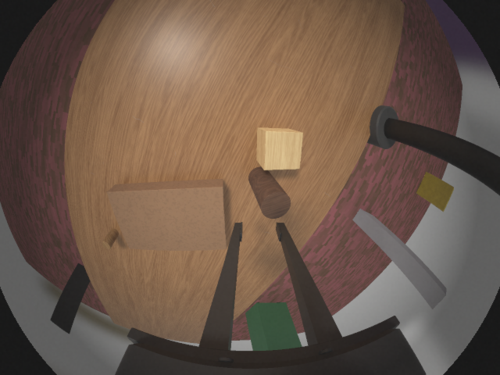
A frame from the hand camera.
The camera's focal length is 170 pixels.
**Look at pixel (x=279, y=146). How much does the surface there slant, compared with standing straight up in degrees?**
90

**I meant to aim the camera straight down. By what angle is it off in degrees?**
27

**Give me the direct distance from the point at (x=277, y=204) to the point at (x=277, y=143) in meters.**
0.071

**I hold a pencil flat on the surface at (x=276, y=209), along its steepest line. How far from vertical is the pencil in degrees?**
90

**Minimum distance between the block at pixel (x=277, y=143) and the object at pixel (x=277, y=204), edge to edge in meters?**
0.011

